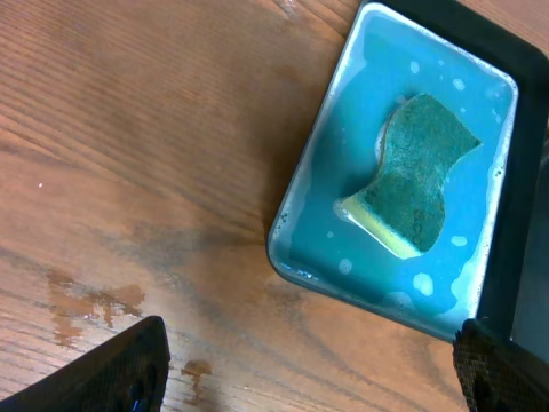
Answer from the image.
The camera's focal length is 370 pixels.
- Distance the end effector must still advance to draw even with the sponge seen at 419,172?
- 18.7 centimetres.
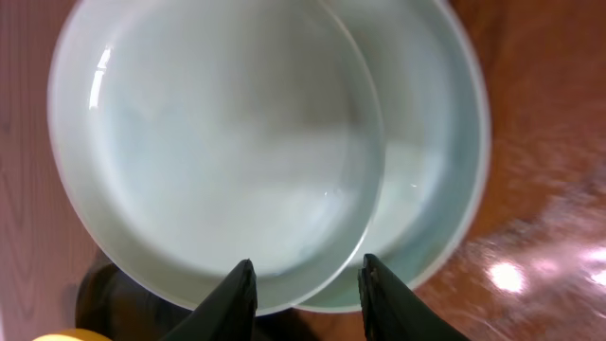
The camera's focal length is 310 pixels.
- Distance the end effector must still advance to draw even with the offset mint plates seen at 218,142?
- 8.1 centimetres.
